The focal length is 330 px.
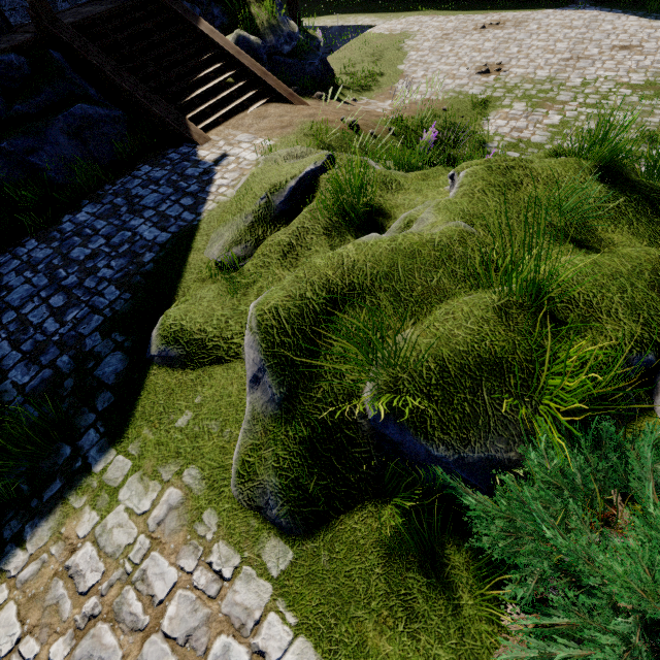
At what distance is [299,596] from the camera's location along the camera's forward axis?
2.39m

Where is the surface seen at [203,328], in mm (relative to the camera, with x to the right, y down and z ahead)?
(-1548, -19, 4043)

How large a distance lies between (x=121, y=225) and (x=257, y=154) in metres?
2.96

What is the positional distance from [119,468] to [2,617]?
1287 mm

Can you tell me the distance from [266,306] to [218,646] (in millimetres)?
2521

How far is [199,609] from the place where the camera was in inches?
97.3

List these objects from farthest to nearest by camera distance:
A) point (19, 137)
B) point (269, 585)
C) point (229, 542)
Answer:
point (19, 137) > point (229, 542) > point (269, 585)

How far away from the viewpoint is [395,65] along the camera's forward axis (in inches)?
875

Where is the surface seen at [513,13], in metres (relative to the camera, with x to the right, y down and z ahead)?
(8.93, -15.41, 16.09)

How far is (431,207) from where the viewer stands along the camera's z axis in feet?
12.7

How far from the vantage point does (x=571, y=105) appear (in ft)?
33.2

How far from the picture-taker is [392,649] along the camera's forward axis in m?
2.12

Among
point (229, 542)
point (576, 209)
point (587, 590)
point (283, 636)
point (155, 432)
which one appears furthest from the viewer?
point (576, 209)

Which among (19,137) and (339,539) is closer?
(339,539)

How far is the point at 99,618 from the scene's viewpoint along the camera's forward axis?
2.57m

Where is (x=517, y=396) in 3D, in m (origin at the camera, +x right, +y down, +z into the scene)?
(1.43, 0.51, 2.51)

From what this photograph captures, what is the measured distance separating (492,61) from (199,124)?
68.6 ft

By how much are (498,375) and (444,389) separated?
0.45 meters

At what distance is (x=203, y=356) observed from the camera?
3.94m

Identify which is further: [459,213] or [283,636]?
[459,213]

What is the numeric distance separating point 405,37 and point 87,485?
31.2m

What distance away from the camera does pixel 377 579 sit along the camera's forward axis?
2.35 meters

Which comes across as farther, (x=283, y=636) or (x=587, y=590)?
(x=283, y=636)
